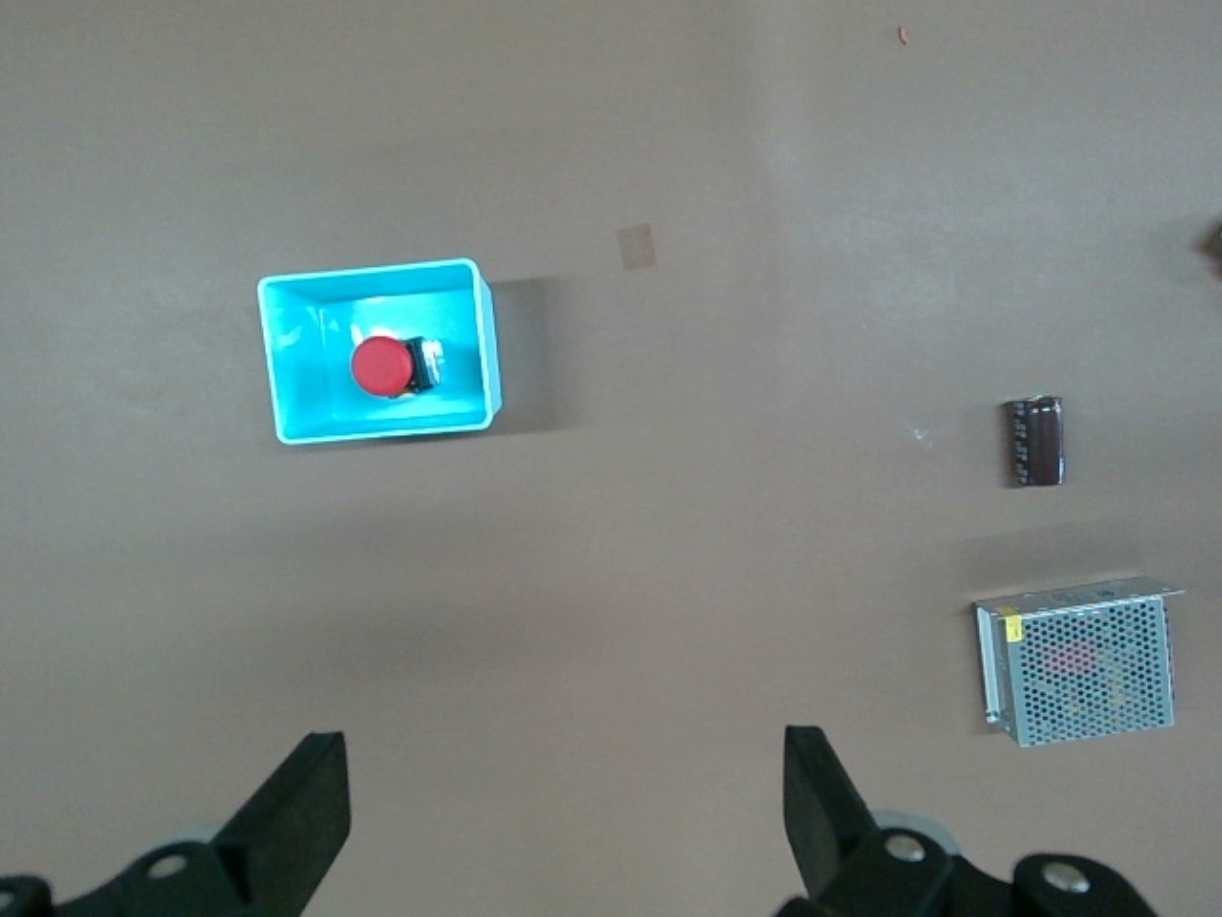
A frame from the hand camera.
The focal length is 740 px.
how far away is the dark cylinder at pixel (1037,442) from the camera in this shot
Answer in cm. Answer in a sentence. The dark cylinder at pixel (1037,442) appears at a camera distance of 51.4 centimeters.
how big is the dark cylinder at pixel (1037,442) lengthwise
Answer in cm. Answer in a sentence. Judging from the image, the dark cylinder at pixel (1037,442) is about 6.2 centimeters long.
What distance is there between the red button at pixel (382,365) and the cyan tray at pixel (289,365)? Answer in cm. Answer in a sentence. The distance from the red button at pixel (382,365) to the cyan tray at pixel (289,365) is 7.7 centimeters.
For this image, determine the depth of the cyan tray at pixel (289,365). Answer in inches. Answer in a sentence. Relative to the camera, the cyan tray at pixel (289,365) sits at a depth of 19.5 inches.
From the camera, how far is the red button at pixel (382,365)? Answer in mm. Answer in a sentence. Seen from the camera, the red button at pixel (382,365) lies at a depth of 467 millimeters.
